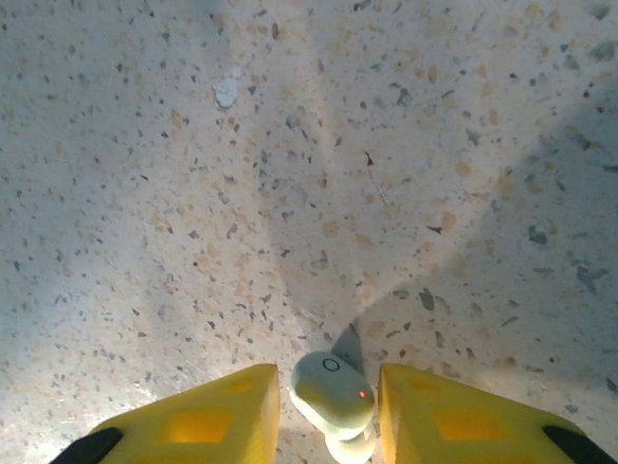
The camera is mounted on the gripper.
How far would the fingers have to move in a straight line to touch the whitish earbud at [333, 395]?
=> 0.4 cm.
